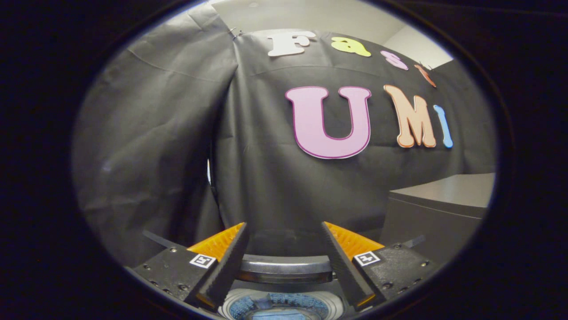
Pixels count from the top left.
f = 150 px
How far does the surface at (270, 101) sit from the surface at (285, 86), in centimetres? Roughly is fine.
Best guess: 9 cm.
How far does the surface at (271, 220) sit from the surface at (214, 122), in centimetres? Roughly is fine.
Best guess: 42 cm.
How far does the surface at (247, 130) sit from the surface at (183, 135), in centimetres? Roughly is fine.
Best guess: 21 cm.
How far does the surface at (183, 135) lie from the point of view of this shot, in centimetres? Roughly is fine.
Somewhere near 29 cm.
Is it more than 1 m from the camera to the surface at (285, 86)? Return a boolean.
false
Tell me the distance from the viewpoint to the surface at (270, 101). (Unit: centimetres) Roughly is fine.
It's 47 cm away.
